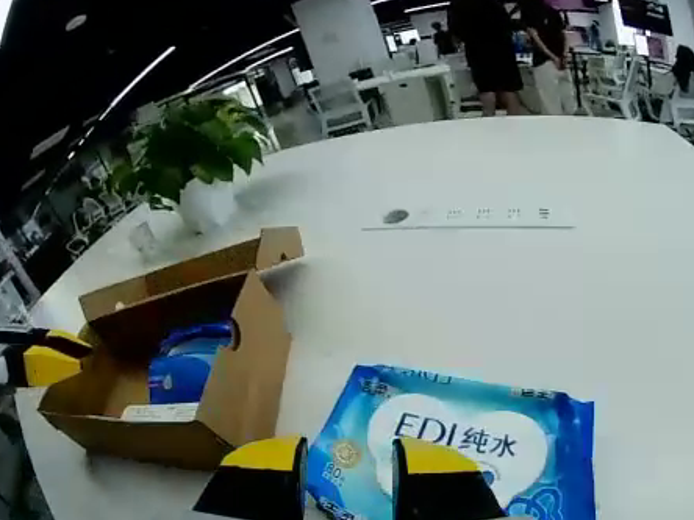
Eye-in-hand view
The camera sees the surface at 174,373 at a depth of 25.6 cm.
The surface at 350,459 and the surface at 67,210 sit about 625.8 cm from each other.
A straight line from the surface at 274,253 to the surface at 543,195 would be 37.8 cm long.
